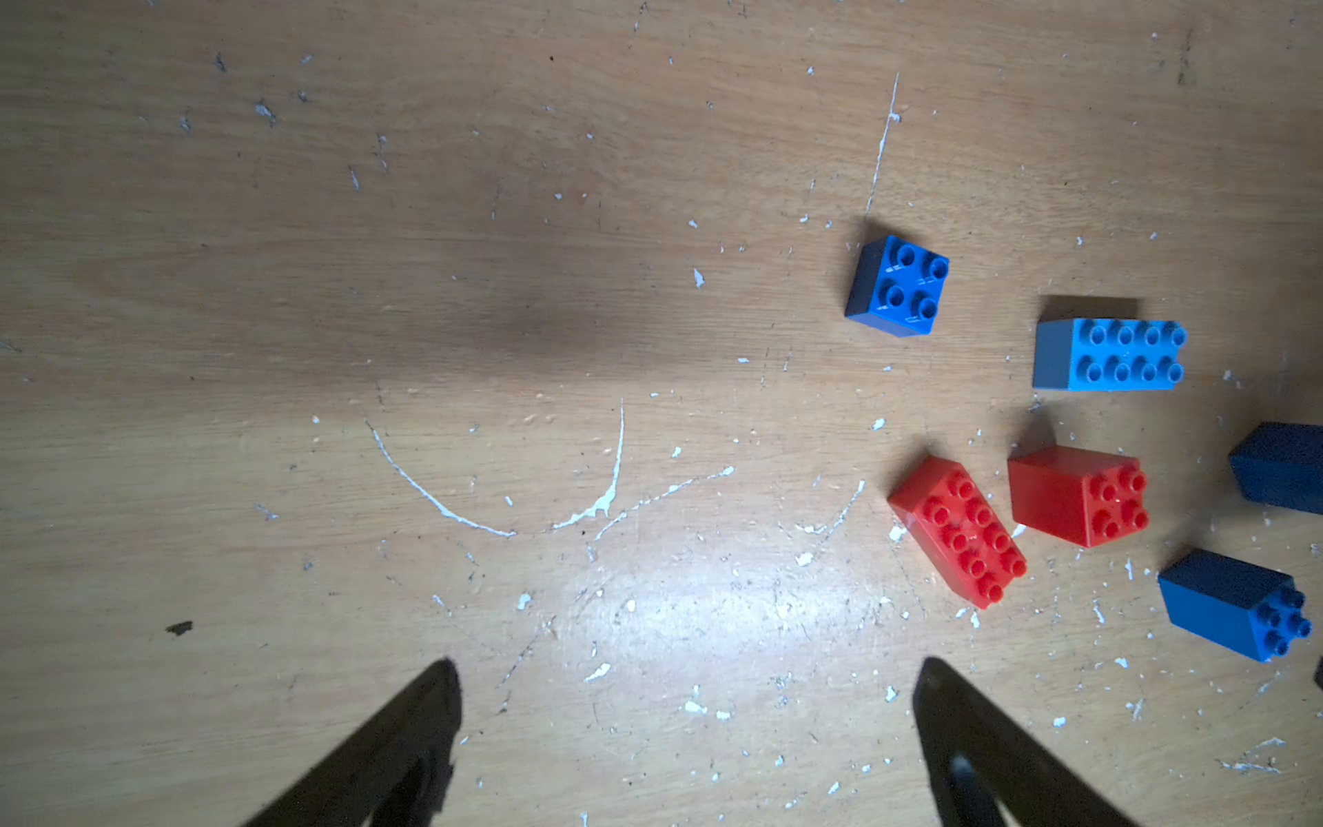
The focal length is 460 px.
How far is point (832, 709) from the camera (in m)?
0.239
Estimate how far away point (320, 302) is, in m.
0.174
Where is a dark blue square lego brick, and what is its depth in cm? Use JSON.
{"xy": [893, 302], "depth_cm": 20.0}
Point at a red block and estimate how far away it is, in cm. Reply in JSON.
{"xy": [939, 504], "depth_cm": 21.3}
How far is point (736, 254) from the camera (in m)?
0.203
